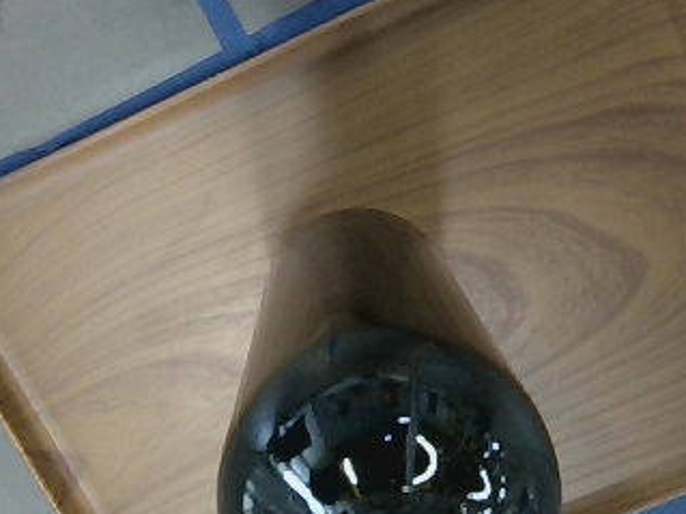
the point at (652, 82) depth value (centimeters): 36.2
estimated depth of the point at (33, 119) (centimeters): 36.9
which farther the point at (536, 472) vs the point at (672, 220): point at (672, 220)
